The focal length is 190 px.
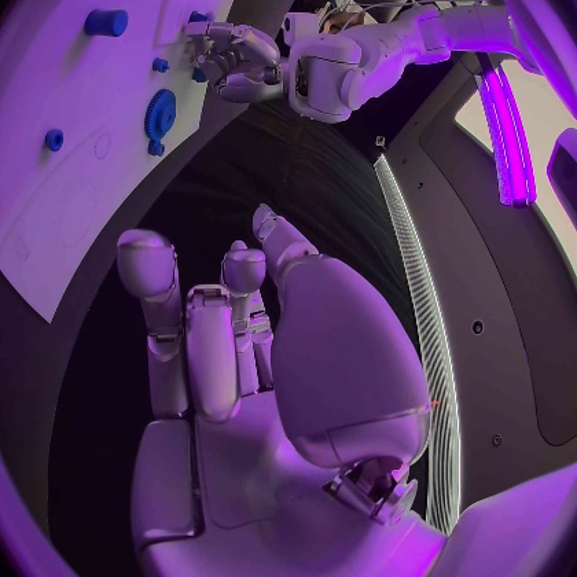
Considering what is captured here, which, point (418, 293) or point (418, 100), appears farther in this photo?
point (418, 100)

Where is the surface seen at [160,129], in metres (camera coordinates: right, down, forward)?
(-0.179, -0.175, 0.182)

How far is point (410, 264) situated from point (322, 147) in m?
1.30

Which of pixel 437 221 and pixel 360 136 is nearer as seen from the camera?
pixel 437 221

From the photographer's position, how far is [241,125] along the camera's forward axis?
3.703 ft

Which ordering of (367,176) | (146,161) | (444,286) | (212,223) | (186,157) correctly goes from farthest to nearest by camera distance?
1. (367,176)
2. (444,286)
3. (212,223)
4. (186,157)
5. (146,161)

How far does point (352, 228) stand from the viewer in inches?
51.07

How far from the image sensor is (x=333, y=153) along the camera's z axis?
180.4 cm

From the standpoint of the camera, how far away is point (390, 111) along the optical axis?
6.963 ft

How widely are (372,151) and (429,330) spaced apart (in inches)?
104.74

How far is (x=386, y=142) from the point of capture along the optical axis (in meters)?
2.49

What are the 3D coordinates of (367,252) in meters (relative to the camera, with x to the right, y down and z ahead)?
(0.581, -0.212, 1.277)

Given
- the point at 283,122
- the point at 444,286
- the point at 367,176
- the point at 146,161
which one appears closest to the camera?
the point at 146,161

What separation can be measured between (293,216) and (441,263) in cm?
128.2

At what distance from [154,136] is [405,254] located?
1934 millimetres

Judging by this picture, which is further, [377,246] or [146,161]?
[377,246]

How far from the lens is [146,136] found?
0.583ft

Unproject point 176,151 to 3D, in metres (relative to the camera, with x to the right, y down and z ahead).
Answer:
(-0.228, -0.220, 0.294)

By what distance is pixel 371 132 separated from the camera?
246.2cm

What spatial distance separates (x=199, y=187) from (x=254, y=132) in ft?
2.35

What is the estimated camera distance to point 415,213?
5.393 ft

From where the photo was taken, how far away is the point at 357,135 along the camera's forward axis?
2.54 m

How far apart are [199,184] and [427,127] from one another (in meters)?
2.78
